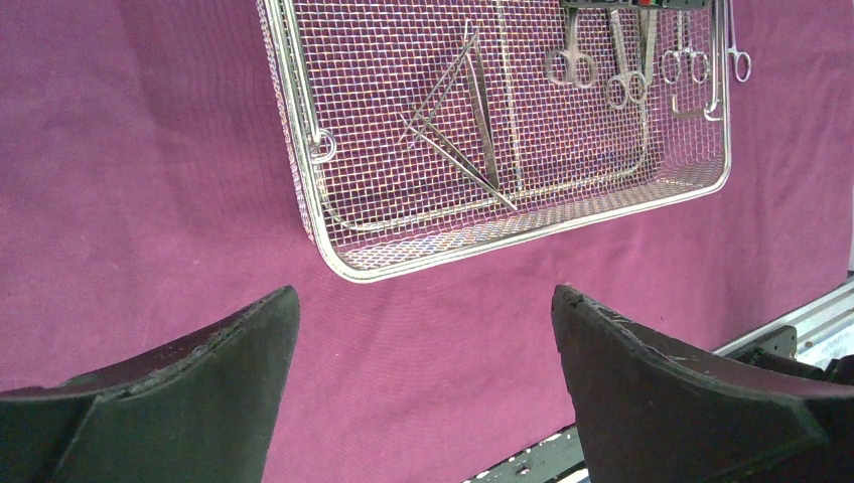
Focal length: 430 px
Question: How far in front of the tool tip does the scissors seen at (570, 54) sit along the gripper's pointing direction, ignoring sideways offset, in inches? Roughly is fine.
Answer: 10

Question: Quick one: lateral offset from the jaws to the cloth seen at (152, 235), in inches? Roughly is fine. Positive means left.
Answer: +6

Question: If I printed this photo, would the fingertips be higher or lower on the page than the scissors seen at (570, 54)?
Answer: lower

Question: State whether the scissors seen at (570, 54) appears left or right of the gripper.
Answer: right

